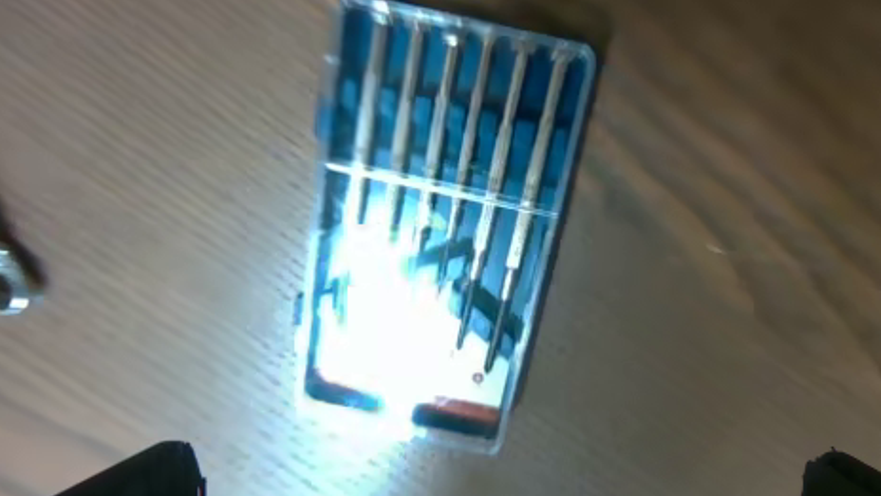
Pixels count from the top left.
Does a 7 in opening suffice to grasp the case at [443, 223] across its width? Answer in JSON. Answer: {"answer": true}
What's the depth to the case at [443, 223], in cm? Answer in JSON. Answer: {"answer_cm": 18.8}
